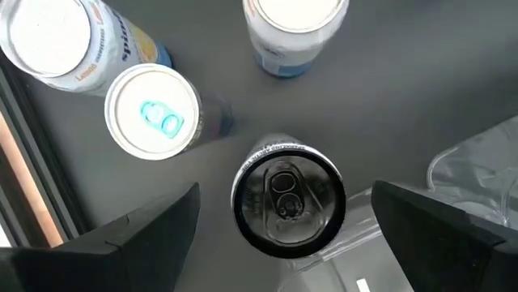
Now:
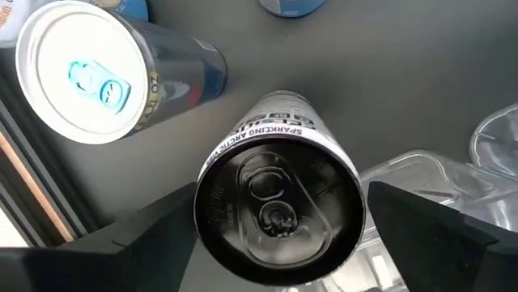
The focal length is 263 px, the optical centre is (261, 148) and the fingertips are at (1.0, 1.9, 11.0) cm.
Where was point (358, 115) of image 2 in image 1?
[336, 152]
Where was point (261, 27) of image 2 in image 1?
[261, 85]
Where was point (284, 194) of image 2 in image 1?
[295, 188]
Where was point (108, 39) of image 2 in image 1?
[173, 88]
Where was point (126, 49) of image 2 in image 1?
[183, 96]
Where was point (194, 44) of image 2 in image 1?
[214, 95]
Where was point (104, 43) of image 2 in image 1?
[170, 91]
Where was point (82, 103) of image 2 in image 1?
[147, 130]
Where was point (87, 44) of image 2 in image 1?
[157, 91]
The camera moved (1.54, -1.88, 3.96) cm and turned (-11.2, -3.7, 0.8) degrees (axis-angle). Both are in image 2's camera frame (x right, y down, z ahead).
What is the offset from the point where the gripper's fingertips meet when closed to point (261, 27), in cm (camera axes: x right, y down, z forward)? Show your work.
In image 1: (261, 85)
Lens distortion: small
With the camera's turn undone = (261, 85) rotated by (11.2, 3.7, -0.8) degrees = (277, 27)
Parallax in x = 277 - 261 = 16 px
Pixels from centre = 277 - 261 = 16 px
Depth = (focal length * move right - pixels from centre * move ahead) / parallax = (263 * 1.54 - 16 * 3.96) / 16 = (405.02 - 63.36) / 16 = 341.66 / 16 = 21.4 cm
Right of the camera = (x - centre x) * depth / focal length = (261 - 261) * 21.4 / 263 = 0.0 cm
Down from the camera = (y - centre y) * depth / focal length = (27 - 148) * 21.4 / 263 = -9.8 cm
Offset = (right, down, depth) - fingertips = (0.0, -9.8, 21.4) - (1.0, 1.9, 11.0) = (-1.0, -11.7, 10.4) cm
Would the fingertips close on that exact spot? no
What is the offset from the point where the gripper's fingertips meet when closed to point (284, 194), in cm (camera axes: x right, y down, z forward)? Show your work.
In image 1: (295, 188)
Lens distortion: small
With the camera's turn undone = (295, 188) rotated by (11.2, 3.7, -0.8) degrees = (312, 136)
Parallax in y = 136 - 194 = -58 px
Pixels from centre = 136 - 148 = -12 px
Depth = (focal length * move down - pixels from centre * move ahead) / parallax = (263 * (-1.88) - (-12) * 3.96) / (-58) = (-494.44 - (-47.52)) / (-58) = -446.92 / (-58) = 7.7 cm
Right of the camera = (x - centre x) * depth / focal length = (284 - 261) * 7.7 / 263 = 0.7 cm
Down from the camera = (y - centre y) * depth / focal length = (194 - 148) * 7.7 / 263 = 1.3 cm
Offset = (right, down, depth) - fingertips = (0.7, 1.3, 7.7) - (1.0, 1.9, 11.0) = (-0.3, -0.6, -3.3) cm
Would the fingertips close on that exact spot? maybe
